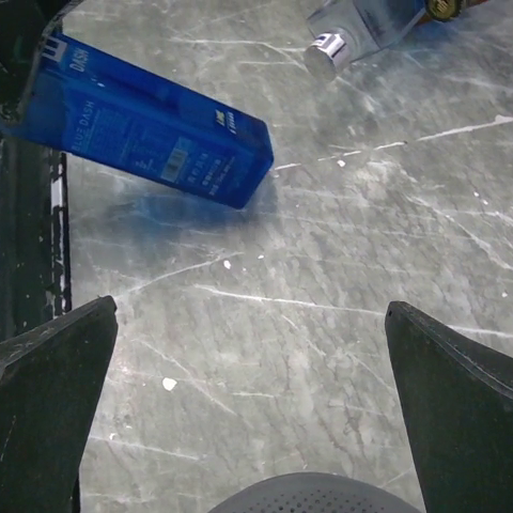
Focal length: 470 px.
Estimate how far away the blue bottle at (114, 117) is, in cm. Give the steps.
Physical size ≈ 16.9 cm
Edges: (35, 83), (260, 180)
Size in the image = √((260 − 35)² + (180 − 83)²) = 245 px
Depth = focal length × physical size ÷ size in the image = 470 × 16.9 ÷ 245 = 32.4 cm
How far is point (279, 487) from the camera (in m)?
0.26
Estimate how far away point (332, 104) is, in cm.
45.9
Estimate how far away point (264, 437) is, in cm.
33.4
